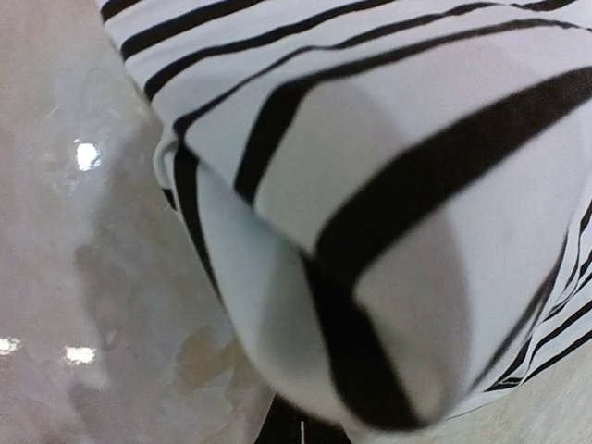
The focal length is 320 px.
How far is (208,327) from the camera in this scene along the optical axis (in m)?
0.091

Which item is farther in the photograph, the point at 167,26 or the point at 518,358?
the point at 518,358

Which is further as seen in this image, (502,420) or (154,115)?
(502,420)

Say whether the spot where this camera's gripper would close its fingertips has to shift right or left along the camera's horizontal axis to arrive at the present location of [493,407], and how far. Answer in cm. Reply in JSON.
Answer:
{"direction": "right", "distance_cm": 10.1}

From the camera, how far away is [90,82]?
0.073m

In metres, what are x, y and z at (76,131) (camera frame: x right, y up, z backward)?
(-0.065, 0.026, -0.075)

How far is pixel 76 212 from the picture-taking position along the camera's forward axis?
0.257 feet

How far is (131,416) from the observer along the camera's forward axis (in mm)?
91

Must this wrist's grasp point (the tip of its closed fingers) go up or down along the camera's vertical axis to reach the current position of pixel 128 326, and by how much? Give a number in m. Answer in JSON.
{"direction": "up", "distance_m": 0.020}

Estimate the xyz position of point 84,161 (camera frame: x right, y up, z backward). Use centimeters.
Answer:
(-6.2, 1.7, -7.7)

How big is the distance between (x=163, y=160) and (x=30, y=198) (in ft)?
0.161

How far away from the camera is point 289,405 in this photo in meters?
0.071

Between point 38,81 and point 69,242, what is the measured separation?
0.053 meters

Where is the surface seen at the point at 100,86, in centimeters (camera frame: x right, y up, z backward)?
(-5.7, 3.9, -7.4)

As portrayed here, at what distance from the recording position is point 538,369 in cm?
12.4

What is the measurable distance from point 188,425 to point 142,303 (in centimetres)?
5.2

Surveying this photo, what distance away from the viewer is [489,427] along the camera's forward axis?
126 millimetres

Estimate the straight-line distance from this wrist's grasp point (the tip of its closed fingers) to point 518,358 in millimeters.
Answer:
109

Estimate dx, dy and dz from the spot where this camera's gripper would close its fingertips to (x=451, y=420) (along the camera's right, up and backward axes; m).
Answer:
(0.072, -0.042, -0.024)

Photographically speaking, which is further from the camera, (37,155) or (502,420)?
(502,420)

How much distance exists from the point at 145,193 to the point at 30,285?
0.056 meters

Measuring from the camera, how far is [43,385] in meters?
0.084

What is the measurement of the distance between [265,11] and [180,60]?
0.029 m

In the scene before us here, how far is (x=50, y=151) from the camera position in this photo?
0.074 m
